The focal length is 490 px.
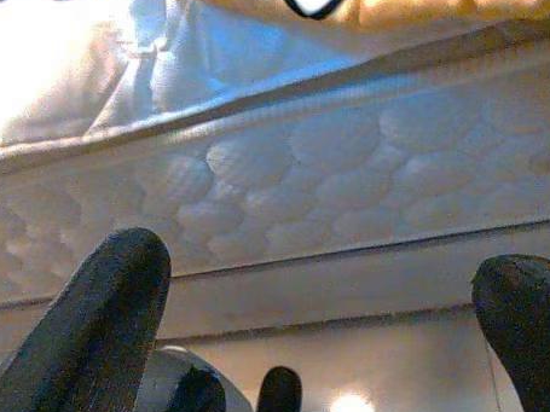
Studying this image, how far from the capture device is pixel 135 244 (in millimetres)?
89

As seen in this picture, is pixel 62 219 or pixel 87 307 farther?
pixel 62 219

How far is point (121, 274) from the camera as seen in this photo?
0.259 ft

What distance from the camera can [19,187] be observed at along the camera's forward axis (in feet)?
1.38

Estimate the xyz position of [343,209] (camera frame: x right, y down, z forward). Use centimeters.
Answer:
(6.1, 0.4, 43.8)

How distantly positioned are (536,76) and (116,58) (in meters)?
0.26

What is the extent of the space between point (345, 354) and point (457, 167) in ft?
1.34

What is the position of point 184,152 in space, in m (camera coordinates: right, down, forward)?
(-0.069, -0.040, 0.378)

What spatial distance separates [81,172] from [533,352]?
0.38 m

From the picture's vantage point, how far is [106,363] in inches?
2.75

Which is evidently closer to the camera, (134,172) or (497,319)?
(497,319)

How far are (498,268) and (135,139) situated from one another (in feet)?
1.04

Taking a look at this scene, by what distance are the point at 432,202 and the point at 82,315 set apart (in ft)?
1.30

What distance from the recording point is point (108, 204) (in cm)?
44.3

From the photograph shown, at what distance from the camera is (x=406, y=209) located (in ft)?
1.44

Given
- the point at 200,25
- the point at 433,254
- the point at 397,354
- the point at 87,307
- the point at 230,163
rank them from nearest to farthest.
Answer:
the point at 87,307 → the point at 200,25 → the point at 230,163 → the point at 433,254 → the point at 397,354

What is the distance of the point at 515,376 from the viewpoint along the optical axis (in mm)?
89

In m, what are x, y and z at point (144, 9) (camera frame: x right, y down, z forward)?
(-0.081, -0.122, 0.312)

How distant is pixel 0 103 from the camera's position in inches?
14.11

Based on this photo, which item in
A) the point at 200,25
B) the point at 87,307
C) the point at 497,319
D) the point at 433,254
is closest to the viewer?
the point at 87,307

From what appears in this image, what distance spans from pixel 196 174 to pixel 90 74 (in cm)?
10.9

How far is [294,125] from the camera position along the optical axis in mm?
350

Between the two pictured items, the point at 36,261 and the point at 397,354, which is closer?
the point at 36,261
